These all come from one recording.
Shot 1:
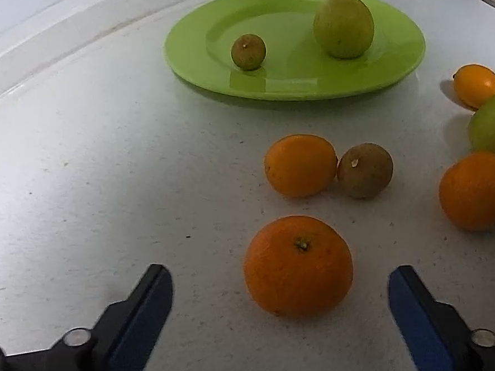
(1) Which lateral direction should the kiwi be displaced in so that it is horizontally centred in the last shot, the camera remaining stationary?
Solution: left
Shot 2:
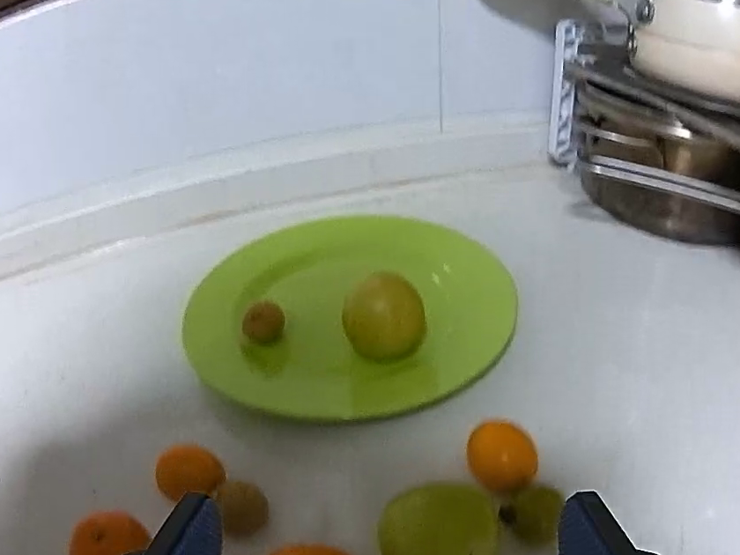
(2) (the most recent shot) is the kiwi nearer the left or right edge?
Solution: left
